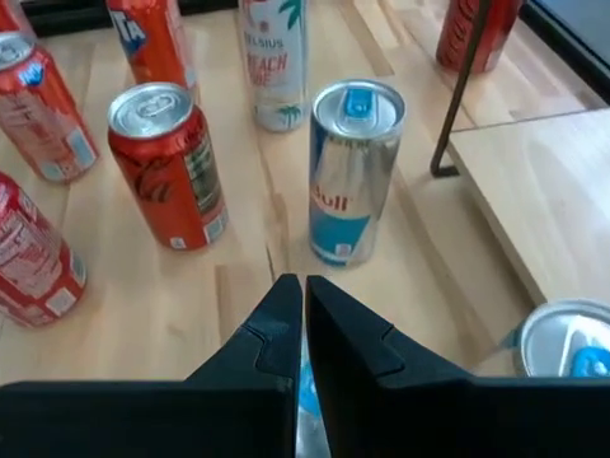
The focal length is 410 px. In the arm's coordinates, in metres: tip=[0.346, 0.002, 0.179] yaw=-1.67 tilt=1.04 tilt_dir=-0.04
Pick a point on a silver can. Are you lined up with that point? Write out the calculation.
Silver can: at (580, 339)
Where the gripper would land if lowered vertically: (318, 445)
Error right in the picture ≈ 0.096 m
Error up in the picture ≈ 0.007 m
Picture right, in the arm's axes = (cos(yaw), sin(yaw)) = (cos(-1.67), sin(-1.67)) = (-0.099, -0.995)
Picture up, in the arm's axes = (-sin(yaw), cos(yaw)) = (0.995, -0.099)
Move = error right × picture right + error up × picture up = 0.096 × (-0.099, -0.995) + 0.007 × (0.995, -0.099) = (-0.003, -0.096) m
New position = tip + move = (0.346, 0.002) + (-0.003, -0.096) = (0.343, -0.094) m
Length of the move = √((-0.003)² + (-0.096)²) = 0.096 m
Lined up (within 0.02 m)? 0.096 ≥ 0.02, so no
